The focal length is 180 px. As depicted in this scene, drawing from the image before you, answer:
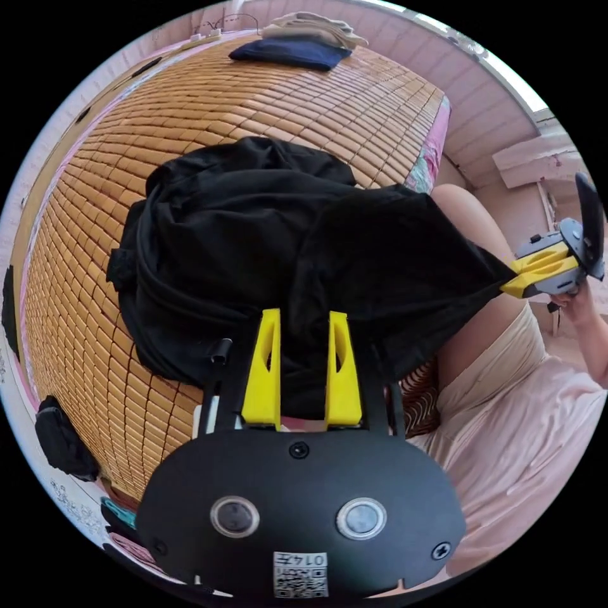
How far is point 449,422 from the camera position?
170 mm

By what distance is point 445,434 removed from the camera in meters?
0.17
